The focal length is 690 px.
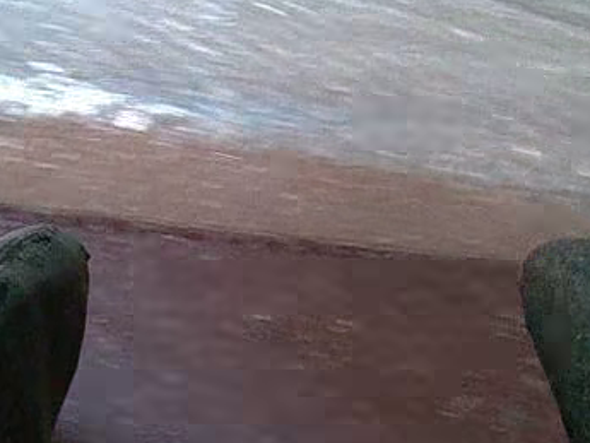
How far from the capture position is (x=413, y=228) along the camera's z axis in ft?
0.989

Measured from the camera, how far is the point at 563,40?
0.331 meters

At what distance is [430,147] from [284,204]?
6.5cm

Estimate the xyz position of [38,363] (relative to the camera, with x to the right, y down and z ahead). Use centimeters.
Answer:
(-3.0, 1.6, 7.7)

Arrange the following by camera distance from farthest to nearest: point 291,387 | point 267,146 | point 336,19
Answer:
point 291,387
point 336,19
point 267,146

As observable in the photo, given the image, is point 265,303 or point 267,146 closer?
point 267,146

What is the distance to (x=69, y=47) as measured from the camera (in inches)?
11.52

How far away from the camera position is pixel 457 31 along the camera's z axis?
32.4 centimetres

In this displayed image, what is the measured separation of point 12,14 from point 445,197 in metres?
0.213

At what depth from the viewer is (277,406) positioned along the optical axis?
1.313ft

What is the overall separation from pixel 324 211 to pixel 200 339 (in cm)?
11.6

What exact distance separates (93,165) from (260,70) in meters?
0.083

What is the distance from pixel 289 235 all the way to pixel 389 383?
0.119 metres

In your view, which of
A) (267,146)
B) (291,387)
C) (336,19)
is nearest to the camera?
(267,146)

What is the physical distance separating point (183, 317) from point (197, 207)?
0.078 m

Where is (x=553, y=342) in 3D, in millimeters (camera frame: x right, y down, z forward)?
(35, 17, 96)

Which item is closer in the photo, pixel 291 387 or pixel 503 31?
pixel 503 31

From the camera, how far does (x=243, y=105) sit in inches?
11.17

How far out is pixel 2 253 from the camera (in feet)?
0.259

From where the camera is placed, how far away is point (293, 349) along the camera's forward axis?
14.40 inches

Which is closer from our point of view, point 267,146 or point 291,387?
point 267,146

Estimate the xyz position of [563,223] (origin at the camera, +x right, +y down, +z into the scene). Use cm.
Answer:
(11.2, 0.1, 29.8)

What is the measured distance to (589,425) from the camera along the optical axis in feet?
0.283
